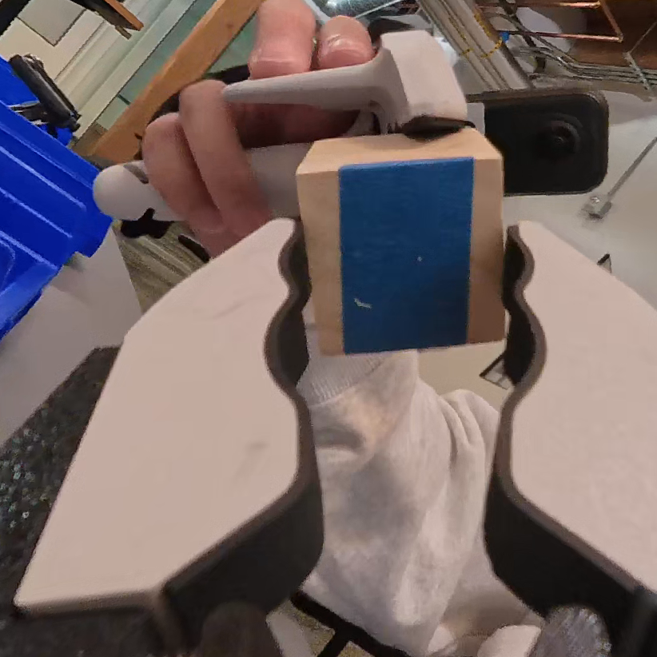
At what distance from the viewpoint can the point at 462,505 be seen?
1.281 feet

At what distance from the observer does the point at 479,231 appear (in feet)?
0.392

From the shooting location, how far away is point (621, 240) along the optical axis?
3270 mm

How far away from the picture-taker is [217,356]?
0.305ft

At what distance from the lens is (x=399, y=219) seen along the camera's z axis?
0.120 meters

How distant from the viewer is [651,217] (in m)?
3.205

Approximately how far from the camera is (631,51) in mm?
3603
